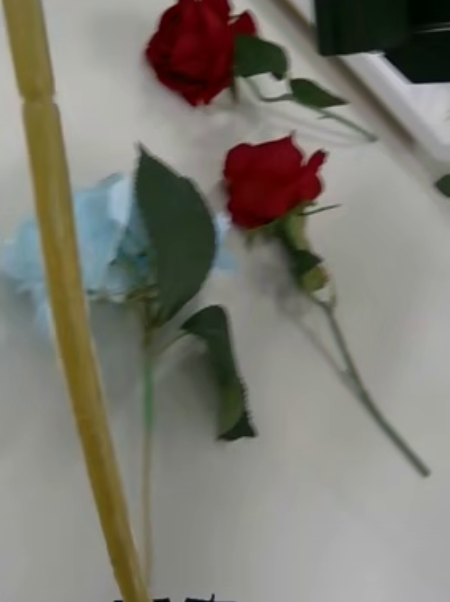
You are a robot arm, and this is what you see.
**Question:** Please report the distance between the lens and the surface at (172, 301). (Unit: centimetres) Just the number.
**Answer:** 35.2

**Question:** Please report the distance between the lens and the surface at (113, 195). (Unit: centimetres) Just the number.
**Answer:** 31.5

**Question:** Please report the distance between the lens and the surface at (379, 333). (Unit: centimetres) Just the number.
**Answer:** 56.5

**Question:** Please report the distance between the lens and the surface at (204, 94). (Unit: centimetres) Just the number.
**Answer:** 52.4

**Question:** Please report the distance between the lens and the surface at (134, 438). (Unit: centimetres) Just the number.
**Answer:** 37.0

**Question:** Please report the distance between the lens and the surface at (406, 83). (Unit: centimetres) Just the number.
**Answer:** 80.0

